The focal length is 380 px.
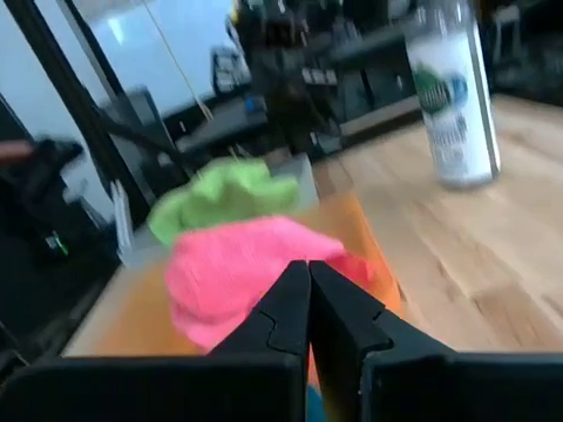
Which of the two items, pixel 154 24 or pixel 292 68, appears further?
pixel 154 24

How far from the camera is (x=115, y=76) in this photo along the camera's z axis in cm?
306.9

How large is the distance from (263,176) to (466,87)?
0.804ft

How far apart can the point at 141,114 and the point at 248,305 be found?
200.5 centimetres

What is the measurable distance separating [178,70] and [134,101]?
4.418 ft

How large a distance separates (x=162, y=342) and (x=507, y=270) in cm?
34.6

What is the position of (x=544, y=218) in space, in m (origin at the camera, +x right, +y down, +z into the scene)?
(0.253, 0.007, 0.368)

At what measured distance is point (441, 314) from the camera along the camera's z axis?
0.312m

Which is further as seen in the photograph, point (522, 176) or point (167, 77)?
point (167, 77)

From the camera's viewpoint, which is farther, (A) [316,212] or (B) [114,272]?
(B) [114,272]

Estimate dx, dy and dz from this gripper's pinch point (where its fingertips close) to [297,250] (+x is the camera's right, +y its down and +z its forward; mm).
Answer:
(5, 15, 218)

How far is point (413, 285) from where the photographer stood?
0.355 meters

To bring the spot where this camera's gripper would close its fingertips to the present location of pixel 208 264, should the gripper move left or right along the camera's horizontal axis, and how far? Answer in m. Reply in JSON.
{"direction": "left", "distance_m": 0.070}

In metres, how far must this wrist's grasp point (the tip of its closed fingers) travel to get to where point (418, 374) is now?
0.066

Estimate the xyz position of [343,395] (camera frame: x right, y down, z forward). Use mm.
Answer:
(12, 35, 73)

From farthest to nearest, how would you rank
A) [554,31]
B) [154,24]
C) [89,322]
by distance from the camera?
1. [154,24]
2. [554,31]
3. [89,322]

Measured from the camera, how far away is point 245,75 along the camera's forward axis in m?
0.534

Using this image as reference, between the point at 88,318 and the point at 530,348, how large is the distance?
1.728ft

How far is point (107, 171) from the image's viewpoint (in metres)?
0.757

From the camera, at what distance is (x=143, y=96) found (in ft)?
6.831

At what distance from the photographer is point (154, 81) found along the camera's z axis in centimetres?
323.3

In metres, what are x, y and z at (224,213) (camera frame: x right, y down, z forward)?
(-0.071, 0.004, 0.473)

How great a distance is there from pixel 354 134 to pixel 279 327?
77.0cm

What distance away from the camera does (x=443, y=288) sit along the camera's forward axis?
336 millimetres

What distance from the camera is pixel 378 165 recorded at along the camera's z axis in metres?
0.637

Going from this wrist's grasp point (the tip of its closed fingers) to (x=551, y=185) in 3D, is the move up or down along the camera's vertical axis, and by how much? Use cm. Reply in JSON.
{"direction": "up", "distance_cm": 4.6}

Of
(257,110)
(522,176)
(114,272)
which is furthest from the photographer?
(257,110)
